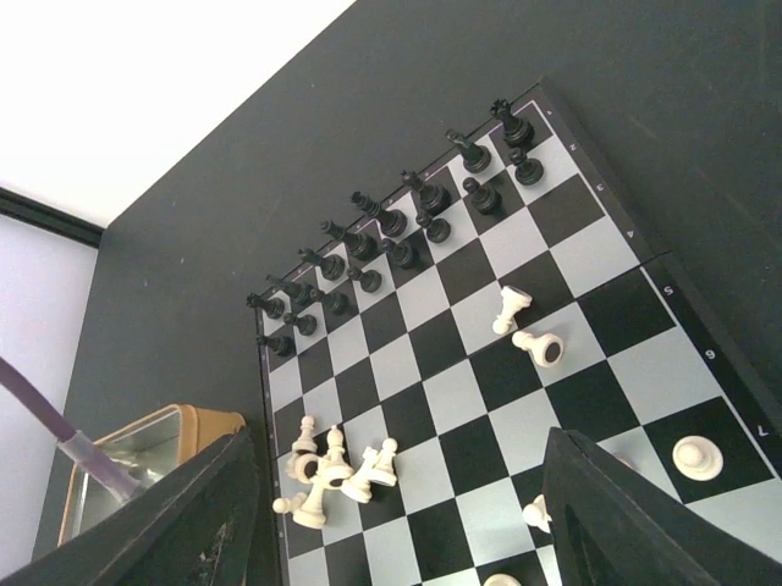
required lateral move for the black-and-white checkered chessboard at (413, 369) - right
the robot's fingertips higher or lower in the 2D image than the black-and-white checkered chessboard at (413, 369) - lower
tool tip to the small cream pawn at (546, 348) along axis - 122 mm
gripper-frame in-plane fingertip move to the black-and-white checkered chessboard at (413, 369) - right 10 mm / down 88 mm
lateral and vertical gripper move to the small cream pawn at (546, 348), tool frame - right 71 mm / down 50 mm
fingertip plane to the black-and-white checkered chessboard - 159 mm
